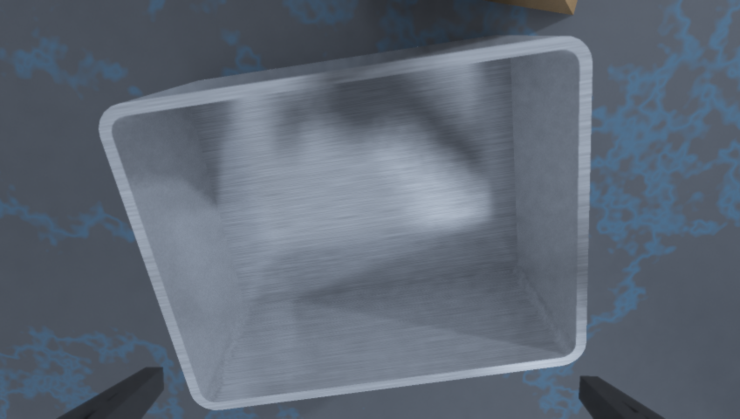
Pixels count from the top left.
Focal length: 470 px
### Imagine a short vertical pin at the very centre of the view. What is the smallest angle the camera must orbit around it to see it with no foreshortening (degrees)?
approximately 69 deg

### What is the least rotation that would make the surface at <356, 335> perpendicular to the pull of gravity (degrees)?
approximately 90 deg

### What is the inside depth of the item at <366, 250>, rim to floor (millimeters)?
approximately 65 millimetres

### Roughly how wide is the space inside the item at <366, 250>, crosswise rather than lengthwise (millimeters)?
approximately 105 millimetres

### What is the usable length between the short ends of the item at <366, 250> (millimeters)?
approximately 136 millimetres

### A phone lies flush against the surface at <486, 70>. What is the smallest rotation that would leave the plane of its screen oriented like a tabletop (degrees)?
approximately 0 deg

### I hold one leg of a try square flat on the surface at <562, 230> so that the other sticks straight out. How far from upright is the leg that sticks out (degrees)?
approximately 90 deg

